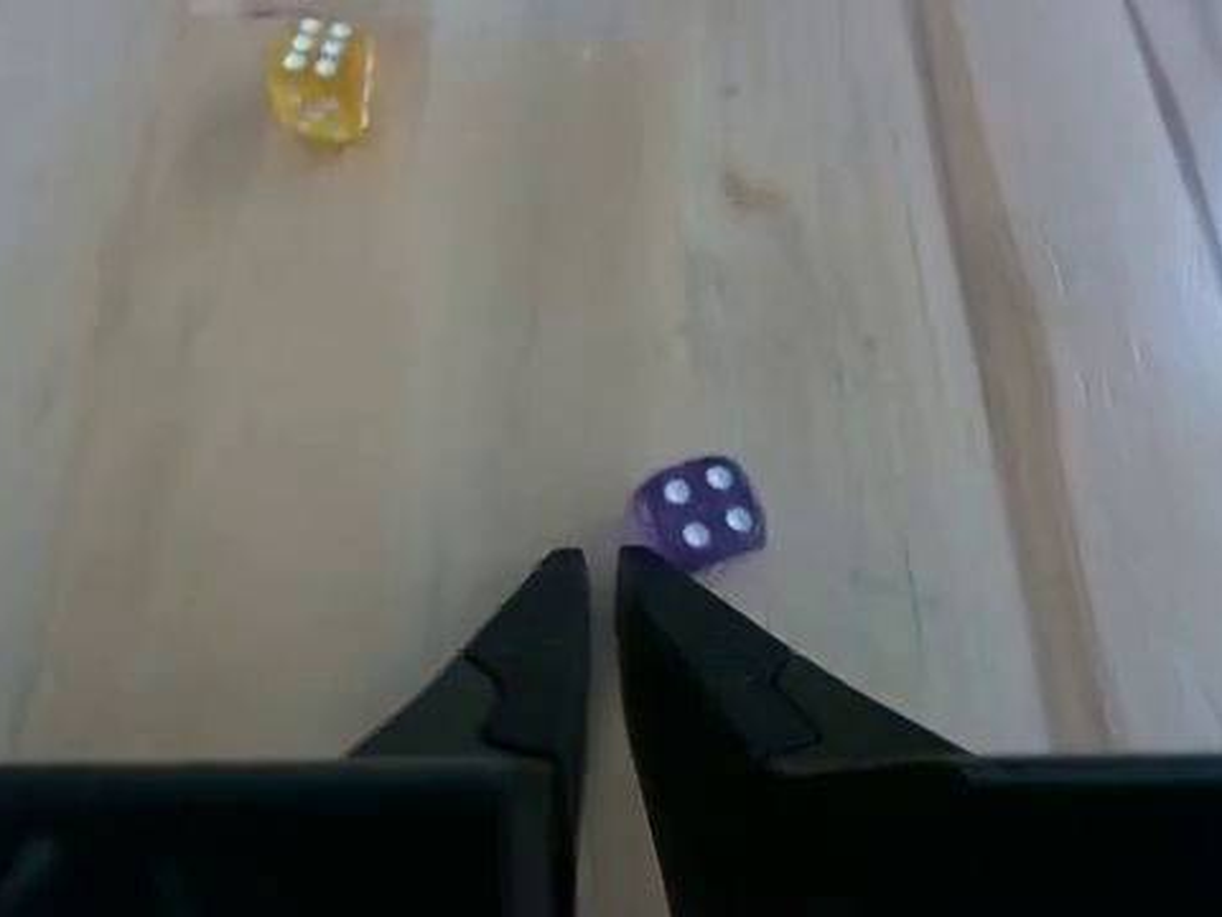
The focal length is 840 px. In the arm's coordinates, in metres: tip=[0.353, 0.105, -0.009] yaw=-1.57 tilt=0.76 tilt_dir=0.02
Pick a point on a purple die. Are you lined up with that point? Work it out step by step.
Purple die: at (698, 513)
Going straight down, the gripper lands at: (615, 600)
Error right in the image ≈ 0.010 m
Error up in the image ≈ 0.009 m
Image right, in the arm's axes = (cos(yaw), sin(yaw)) = (cos(-1.57), sin(-1.57)) = (0.001, -1.000)
Image up, in the arm's axes = (-sin(yaw), cos(yaw)) = (1.000, 0.001)
Move = error right × image right + error up × image up = 0.010 × (0.001, -1.000) + 0.009 × (1.000, 0.001) = (0.009, -0.010) m
New position = tip + move = (0.353, 0.105) + (0.009, -0.010) = (0.362, 0.095) m
Length of the move = √(0.009² + (-0.010)²) = 0.013 m
Lined up (within 0.02 m)? 0.013 < 0.02, so yes
